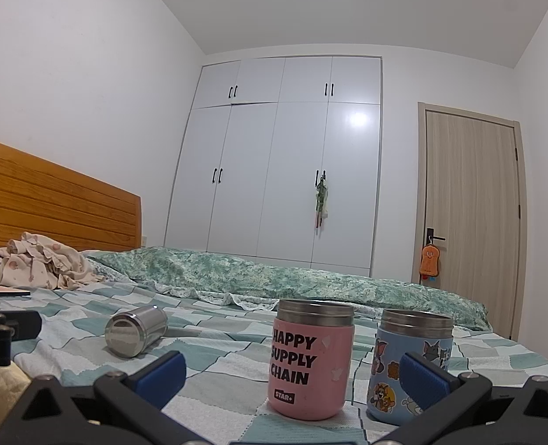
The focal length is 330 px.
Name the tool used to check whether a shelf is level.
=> A spirit level
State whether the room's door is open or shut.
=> It is shut.
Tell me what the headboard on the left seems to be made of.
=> The headboard seems to be made of wood.
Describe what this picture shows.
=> A gripper's view over a bed with a checked cover holding a few cups, with a tall white wardrobe and a door behind it.
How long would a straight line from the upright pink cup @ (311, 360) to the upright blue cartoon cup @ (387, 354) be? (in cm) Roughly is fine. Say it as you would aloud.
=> Eight centimetres.
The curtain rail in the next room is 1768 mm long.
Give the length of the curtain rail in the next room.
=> The curtain rail in the next room is 1768 mm long.
